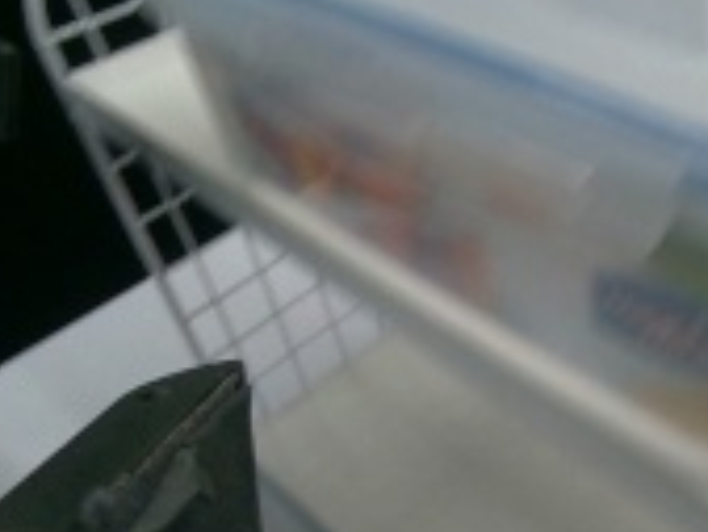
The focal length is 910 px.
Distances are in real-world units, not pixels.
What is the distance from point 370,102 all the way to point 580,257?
0.051m

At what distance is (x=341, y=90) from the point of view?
0.178m

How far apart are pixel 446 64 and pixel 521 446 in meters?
0.286

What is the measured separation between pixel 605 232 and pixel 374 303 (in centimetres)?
9.8

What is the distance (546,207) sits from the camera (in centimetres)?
14.3

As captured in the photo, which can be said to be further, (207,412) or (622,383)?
(622,383)

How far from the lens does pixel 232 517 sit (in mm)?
91

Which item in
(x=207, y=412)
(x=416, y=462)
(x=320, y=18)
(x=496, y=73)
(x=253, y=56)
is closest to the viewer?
(x=207, y=412)

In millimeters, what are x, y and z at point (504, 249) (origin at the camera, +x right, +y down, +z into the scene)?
(27, -3, 163)

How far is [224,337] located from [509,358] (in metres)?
0.376

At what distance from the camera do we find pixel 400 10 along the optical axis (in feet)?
0.540

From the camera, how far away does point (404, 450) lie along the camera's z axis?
0.423 meters

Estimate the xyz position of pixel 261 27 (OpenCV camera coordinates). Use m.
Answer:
(-0.016, -0.046, 0.189)

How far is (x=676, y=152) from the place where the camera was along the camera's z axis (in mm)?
116

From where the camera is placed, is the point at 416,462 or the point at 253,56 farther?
the point at 416,462

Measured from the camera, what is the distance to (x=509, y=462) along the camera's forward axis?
1.312 ft

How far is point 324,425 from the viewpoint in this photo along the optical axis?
1.477 feet

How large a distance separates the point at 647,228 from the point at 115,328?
0.491 meters

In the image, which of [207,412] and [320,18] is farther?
[320,18]

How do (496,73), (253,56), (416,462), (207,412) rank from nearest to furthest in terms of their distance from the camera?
1. (207,412)
2. (496,73)
3. (253,56)
4. (416,462)

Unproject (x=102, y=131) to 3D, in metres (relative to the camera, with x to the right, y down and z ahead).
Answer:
(-0.085, -0.046, 0.351)

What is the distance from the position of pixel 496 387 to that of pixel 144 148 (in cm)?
17.4

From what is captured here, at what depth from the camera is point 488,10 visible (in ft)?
0.517
